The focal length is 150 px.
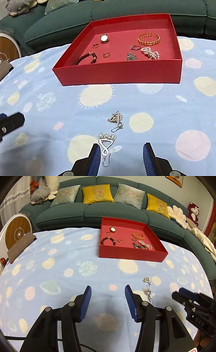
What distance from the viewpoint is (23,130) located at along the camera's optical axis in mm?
259

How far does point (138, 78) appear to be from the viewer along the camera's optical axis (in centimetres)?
24.9

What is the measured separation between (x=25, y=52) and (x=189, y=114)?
1492 mm

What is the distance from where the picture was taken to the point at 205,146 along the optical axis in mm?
146

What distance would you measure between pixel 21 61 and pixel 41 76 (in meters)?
0.25

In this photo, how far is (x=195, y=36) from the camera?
2.778ft

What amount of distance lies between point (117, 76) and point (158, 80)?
7.2cm

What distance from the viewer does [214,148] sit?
5.49 inches

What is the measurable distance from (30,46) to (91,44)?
105.3 cm

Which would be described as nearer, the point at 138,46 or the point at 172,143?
the point at 172,143

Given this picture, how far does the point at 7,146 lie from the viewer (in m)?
0.24

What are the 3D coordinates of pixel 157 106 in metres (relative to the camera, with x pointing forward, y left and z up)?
(0.212, -0.075, -0.027)

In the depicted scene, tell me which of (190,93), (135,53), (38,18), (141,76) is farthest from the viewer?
(38,18)

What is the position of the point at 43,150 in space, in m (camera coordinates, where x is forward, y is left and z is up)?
(0.212, 0.109, -0.099)

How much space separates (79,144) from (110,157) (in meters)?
0.05

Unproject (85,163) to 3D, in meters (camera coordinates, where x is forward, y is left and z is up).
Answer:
(0.085, 0.015, -0.048)

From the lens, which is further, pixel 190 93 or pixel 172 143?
pixel 190 93

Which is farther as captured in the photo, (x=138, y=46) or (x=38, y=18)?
(x=38, y=18)

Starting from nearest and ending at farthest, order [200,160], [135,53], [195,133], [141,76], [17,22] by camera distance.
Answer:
[200,160] < [195,133] < [141,76] < [135,53] < [17,22]

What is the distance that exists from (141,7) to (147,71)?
70.0cm

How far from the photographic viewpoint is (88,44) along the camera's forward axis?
1.394 ft

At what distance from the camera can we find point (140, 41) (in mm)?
349

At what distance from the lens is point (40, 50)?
1.26 m
